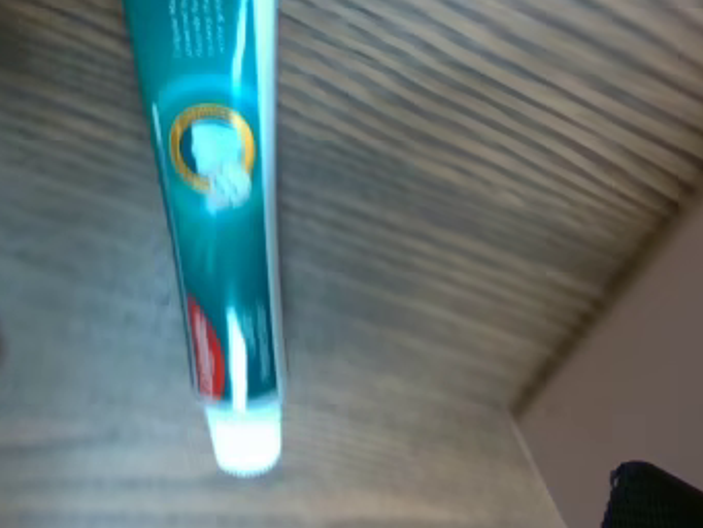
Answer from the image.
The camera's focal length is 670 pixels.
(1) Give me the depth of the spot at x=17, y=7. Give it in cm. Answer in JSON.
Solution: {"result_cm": 11.1}
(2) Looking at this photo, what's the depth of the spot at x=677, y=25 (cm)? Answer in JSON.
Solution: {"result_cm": 13.4}
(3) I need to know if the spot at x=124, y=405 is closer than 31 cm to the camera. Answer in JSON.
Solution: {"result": true}
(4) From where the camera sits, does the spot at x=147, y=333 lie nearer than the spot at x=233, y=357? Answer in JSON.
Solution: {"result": false}
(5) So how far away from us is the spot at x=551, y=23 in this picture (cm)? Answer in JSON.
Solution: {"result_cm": 13.0}
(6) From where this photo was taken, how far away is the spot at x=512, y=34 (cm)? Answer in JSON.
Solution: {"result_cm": 13.0}
